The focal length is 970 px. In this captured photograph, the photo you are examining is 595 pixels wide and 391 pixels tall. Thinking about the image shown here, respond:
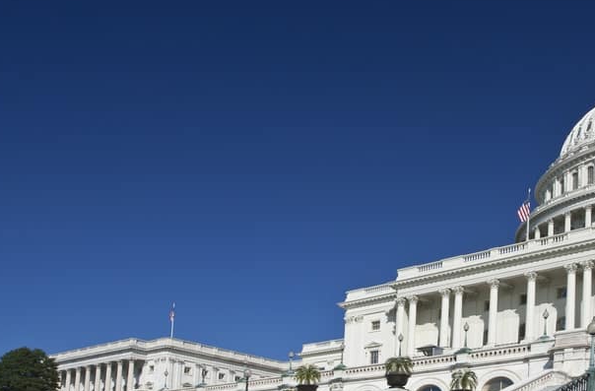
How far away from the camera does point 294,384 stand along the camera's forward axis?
66876mm

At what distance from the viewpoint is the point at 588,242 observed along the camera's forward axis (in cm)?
7267

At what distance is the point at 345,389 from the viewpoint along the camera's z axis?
5939 centimetres

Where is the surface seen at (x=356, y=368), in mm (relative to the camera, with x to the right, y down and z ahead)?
(3648, 10759, 60261)

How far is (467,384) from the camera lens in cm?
4261

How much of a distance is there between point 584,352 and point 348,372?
21614 millimetres

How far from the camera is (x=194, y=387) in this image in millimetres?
73275

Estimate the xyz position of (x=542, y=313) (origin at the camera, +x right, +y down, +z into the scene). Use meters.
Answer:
(19.62, 9.49, 76.76)

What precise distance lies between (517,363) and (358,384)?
12578 mm

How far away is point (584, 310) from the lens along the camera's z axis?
234 ft

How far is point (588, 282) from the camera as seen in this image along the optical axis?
236 ft

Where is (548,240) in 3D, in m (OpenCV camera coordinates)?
(20.09, 3.65, 76.65)

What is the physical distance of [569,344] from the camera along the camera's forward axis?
41545 millimetres

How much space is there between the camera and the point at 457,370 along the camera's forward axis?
5235cm

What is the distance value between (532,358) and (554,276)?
30.3 meters

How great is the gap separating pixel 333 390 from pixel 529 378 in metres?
25.4

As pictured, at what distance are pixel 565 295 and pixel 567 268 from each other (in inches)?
130

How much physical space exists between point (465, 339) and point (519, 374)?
29.5 metres
